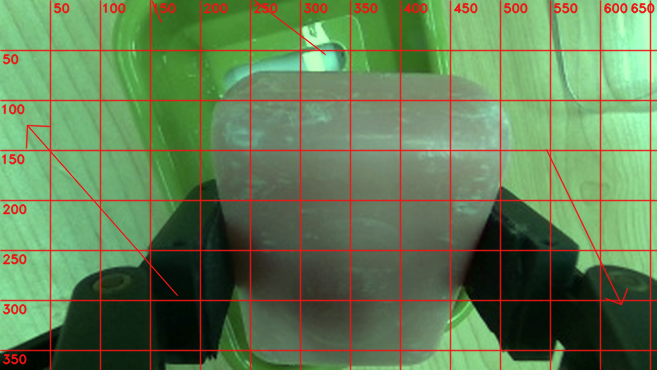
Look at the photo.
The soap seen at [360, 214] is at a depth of 6.8 cm.
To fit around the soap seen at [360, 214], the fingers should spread 4.6 cm.
